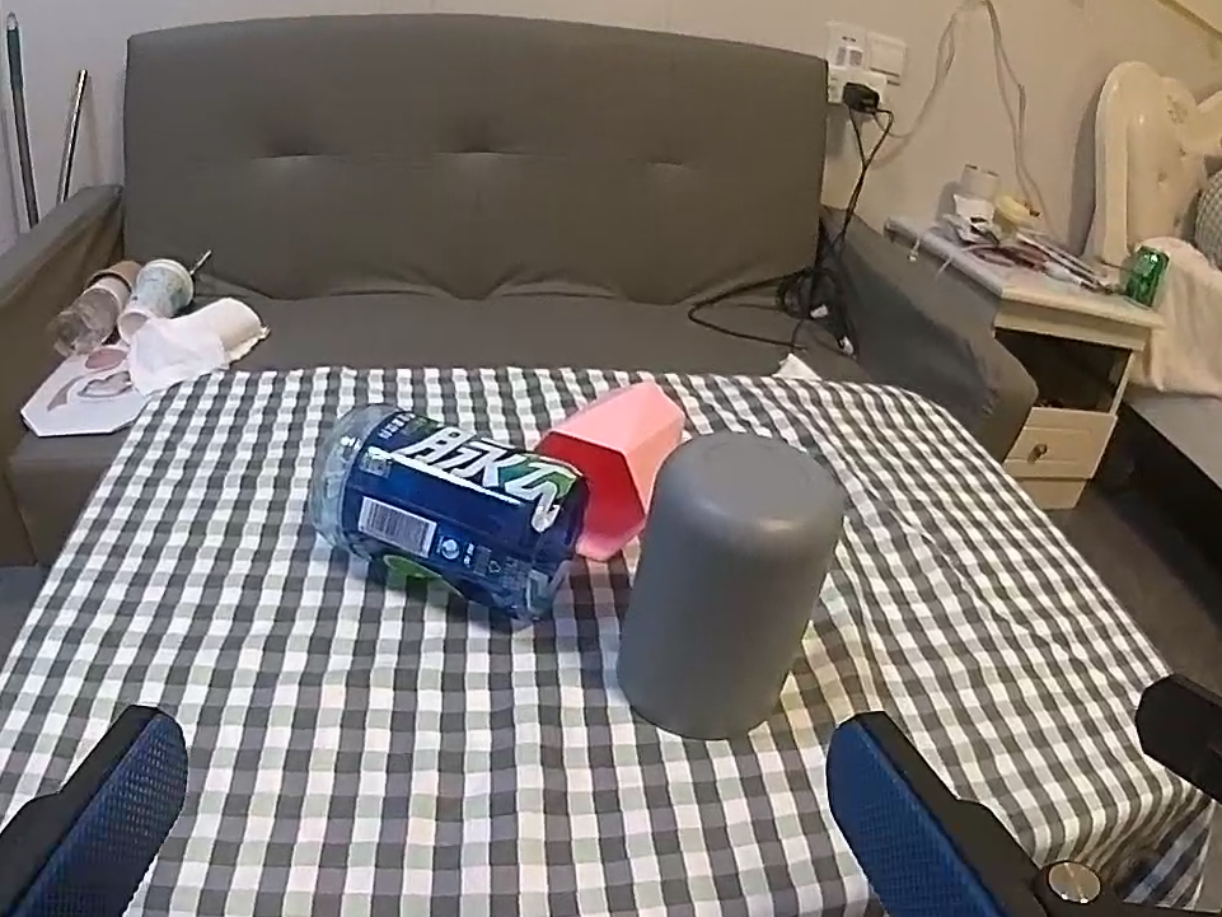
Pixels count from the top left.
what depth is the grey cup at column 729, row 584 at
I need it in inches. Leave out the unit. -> 9.8
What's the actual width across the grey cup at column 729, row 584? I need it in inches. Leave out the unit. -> 2.6
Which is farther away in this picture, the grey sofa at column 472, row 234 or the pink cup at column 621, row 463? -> grey sofa
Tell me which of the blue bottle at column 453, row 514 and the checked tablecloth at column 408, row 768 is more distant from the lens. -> blue bottle
